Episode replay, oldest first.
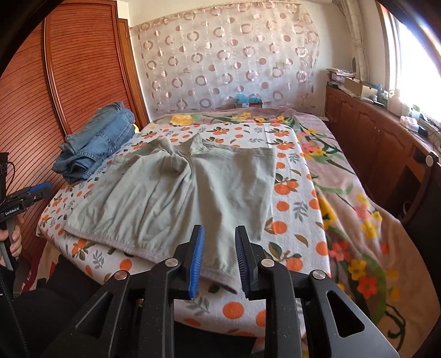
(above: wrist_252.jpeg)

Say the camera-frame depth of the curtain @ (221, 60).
162.4 centimeters
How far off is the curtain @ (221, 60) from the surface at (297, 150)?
192.4 centimeters
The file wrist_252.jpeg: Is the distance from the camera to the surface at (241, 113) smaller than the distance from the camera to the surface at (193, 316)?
no
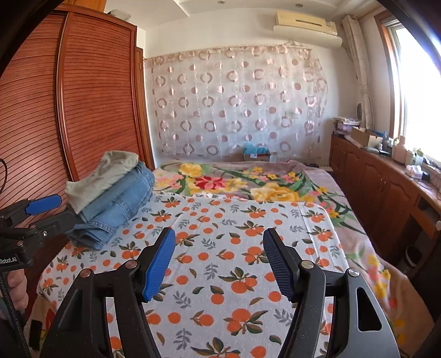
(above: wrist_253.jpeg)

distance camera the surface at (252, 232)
39.1 centimeters
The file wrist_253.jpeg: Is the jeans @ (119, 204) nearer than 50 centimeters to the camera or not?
yes
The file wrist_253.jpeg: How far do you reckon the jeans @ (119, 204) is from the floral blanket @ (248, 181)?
95.5 centimeters
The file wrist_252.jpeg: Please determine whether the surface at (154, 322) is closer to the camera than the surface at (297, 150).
yes
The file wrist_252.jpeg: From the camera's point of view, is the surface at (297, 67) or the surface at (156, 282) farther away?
the surface at (297, 67)
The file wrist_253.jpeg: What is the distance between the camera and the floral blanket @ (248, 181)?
119.0 centimeters
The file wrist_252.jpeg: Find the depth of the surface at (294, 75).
154.8 centimeters
